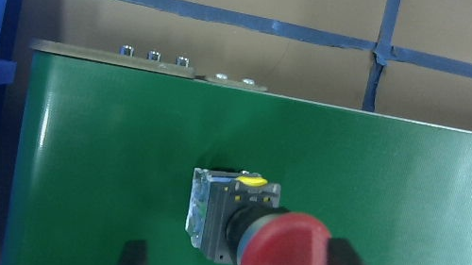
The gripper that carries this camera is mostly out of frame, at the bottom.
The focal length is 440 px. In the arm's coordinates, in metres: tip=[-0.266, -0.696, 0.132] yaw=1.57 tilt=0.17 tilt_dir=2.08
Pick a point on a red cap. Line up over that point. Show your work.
Red cap: pixel (283, 263)
Going straight down, the gripper lands at: (225, 244)
Gap right in the image ≈ 0.019 m
Gap up in the image ≈ -0.002 m
Image right, in the arm's axes = (cos(yaw), sin(yaw)) = (cos(1.57), sin(1.57)) = (0.001, 1.000)
Image up, in the arm's axes = (-sin(yaw), cos(yaw)) = (-1.000, 0.001)
Move = gap right * image right + gap up * image up = 0.019 * (0.001, 1.000) + (-0.002) * (-1.000, 0.001) = (0.002, 0.019) m
New position = tip + move = (-0.266, -0.696) + (0.002, 0.019) = (-0.264, -0.677) m
Distance to move = sqrt(0.002^2 + 0.019^2) = 0.019 m
Lined up before the move (within 0.02 m)? 0.019 < 0.02, so yes
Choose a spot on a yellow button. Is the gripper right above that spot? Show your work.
Yellow button: pixel (249, 181)
Going straight down, the gripper lands at: (225, 244)
Gap right in the image ≈ 0.015 m
Gap up in the image ≈ 0.022 m
Image right, in the arm's axes = (cos(yaw), sin(yaw)) = (cos(1.57), sin(1.57)) = (0.001, 1.000)
Image up, in the arm's axes = (-sin(yaw), cos(yaw)) = (-1.000, 0.001)
Move = gap right * image right + gap up * image up = 0.015 * (0.001, 1.000) + 0.022 * (-1.000, 0.001) = (-0.022, 0.015) m
New position = tip + move = (-0.266, -0.696) + (-0.022, 0.015) = (-0.288, -0.681) m
Distance to move = sqrt((-0.022)^2 + 0.015^2) = 0.027 m
Lined up (within 0.02 m)? 0.027 >= 0.02, so no
